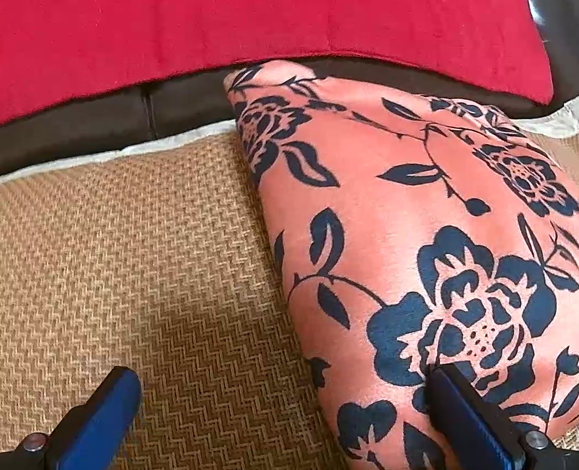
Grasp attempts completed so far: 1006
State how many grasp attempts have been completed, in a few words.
1006 grasp attempts

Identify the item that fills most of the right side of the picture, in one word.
Pillow

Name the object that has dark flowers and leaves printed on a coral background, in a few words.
a floral pillow or cushion

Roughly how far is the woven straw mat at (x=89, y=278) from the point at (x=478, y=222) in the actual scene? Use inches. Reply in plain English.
I'd say 9.1 inches.

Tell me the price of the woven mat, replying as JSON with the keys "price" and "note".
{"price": null, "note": "The mat's price can't be told from the photo."}

